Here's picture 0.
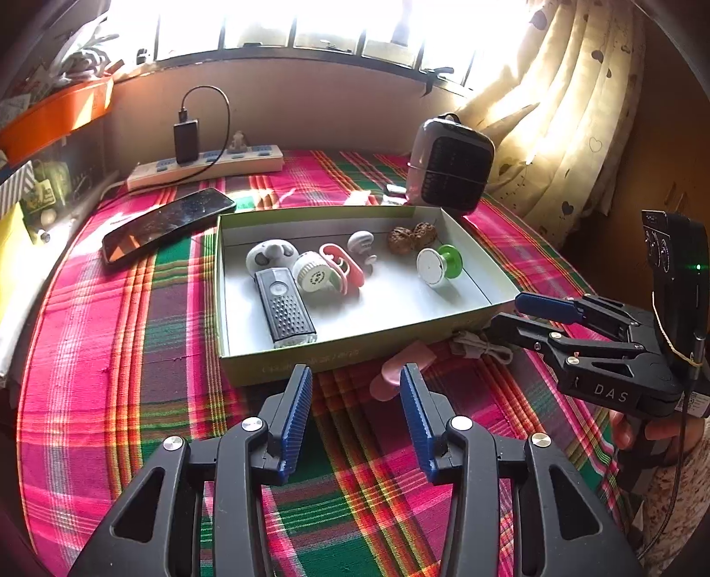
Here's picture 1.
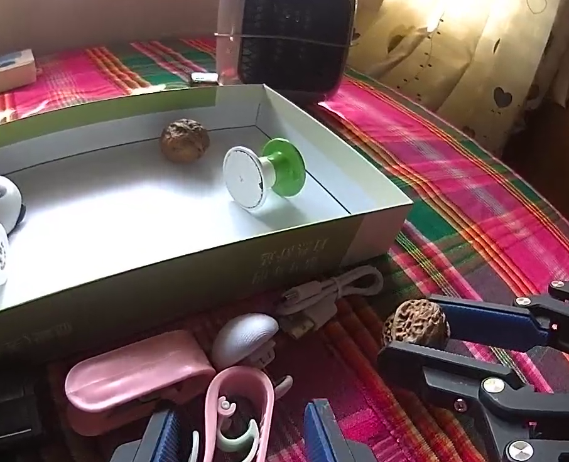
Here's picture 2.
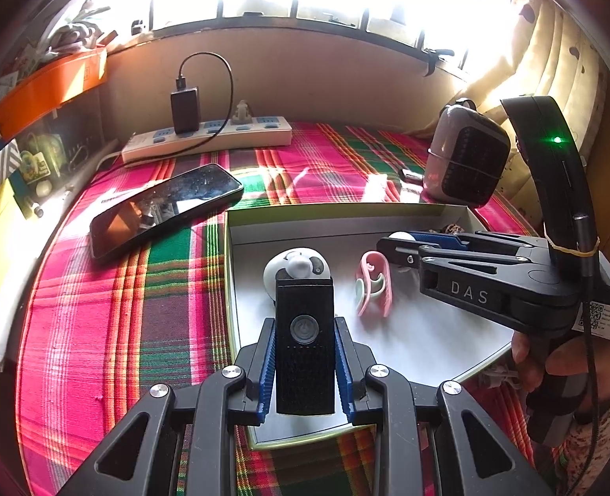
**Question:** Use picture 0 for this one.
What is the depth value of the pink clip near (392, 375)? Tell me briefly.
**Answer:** Its depth is about 15.1 cm.

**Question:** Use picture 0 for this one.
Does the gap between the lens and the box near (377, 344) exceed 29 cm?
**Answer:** nope

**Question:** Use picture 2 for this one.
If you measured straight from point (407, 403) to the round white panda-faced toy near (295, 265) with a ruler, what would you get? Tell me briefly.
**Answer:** Roughly 10.6 cm in a straight line.

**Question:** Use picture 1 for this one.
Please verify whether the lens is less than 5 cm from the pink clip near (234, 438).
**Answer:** nope

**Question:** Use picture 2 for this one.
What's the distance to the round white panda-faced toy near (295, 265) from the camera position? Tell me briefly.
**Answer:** 15.0 cm or so.

